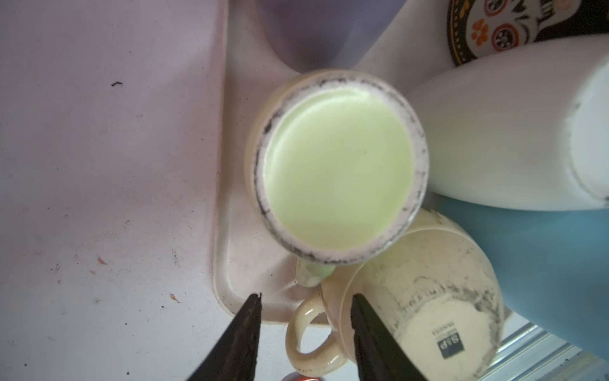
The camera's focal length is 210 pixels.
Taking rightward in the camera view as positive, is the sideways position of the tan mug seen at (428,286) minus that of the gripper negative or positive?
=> positive
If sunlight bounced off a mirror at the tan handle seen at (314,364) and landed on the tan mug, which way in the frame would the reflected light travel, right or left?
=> right
